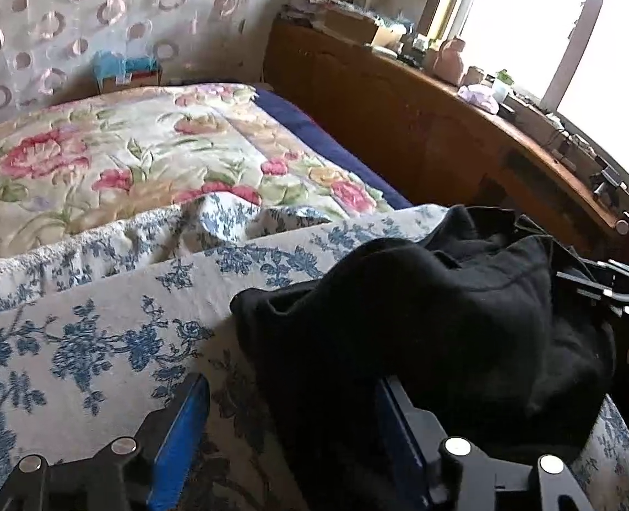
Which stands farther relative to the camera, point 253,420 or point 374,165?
point 374,165

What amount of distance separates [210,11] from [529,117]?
1.606m

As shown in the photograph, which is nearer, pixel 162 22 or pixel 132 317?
pixel 132 317

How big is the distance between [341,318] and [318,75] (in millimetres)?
1726

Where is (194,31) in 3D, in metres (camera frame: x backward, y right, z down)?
(-1.441, -0.598, -1.209)

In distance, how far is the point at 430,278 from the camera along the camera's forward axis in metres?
0.121

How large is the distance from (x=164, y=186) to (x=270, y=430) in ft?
2.042

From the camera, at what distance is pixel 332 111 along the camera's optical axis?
5.148ft

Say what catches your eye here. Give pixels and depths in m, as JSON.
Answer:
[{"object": "black garment", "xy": [419, 334], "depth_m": 0.117}, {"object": "wooden sideboard", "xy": [436, 114], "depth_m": 1.188}, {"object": "blue-flowered white cloth", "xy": [39, 361], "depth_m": 0.120}, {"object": "rose-patterned quilt", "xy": [123, 157], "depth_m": 0.685}]

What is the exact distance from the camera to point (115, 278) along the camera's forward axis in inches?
6.60

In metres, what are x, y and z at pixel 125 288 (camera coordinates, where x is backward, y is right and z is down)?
(-0.166, -0.103, 0.016)

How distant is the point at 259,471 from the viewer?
0.117m

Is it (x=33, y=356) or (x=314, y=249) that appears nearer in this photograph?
(x=33, y=356)

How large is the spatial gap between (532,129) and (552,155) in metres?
0.147

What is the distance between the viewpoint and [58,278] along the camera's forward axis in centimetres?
40.4

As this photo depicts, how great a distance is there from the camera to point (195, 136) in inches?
32.60

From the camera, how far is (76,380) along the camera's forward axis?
122 millimetres

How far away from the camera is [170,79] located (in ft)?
5.053
